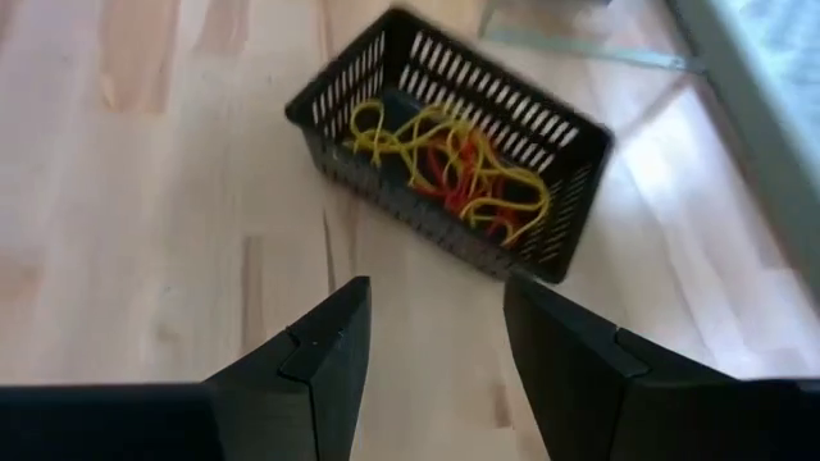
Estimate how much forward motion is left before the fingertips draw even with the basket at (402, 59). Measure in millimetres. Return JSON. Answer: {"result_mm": 192}
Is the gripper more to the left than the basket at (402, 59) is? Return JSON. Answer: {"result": false}
